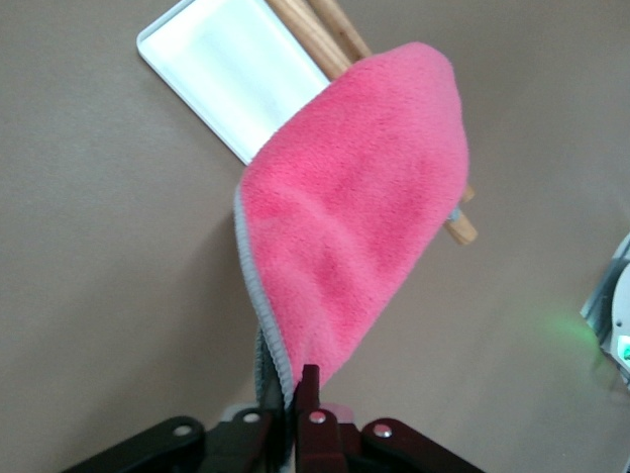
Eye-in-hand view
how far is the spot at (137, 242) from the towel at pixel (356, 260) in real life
183 mm

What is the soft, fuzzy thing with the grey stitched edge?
It is a pink cloth, like a small cleaning towel.

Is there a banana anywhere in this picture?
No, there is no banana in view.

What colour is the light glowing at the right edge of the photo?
Green

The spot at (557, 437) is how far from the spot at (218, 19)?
623 mm

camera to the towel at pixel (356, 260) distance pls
175 mm

